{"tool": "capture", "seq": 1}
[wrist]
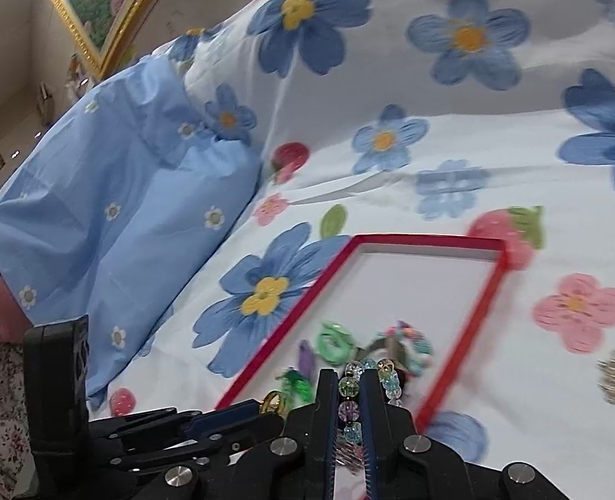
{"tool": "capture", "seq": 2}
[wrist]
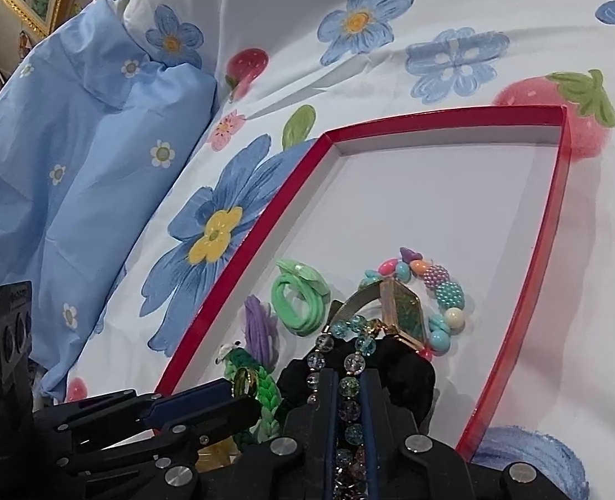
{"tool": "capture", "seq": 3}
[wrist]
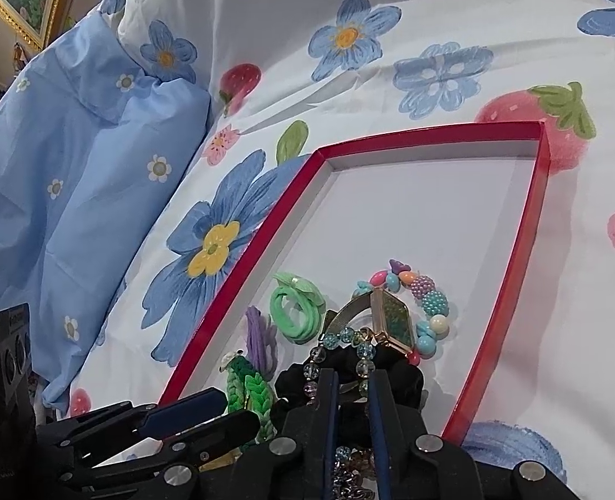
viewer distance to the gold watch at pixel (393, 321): 15.8 centimetres
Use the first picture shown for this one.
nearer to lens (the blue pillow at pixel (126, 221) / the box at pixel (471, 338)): The box
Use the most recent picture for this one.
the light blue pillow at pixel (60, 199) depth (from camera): 60.4 centimetres
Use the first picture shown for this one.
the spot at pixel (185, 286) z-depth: 67.6 centimetres
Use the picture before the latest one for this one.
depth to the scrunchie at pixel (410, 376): 12.1 centimetres
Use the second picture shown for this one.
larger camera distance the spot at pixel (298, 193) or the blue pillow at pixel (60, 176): The blue pillow at pixel (60, 176)
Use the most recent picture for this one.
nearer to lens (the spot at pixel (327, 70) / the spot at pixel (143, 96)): The spot at pixel (327, 70)
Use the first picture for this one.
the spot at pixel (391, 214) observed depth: 49.0 centimetres
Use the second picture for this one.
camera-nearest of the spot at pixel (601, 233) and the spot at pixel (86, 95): The spot at pixel (601, 233)
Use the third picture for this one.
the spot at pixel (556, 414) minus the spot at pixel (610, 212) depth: -2.9 centimetres
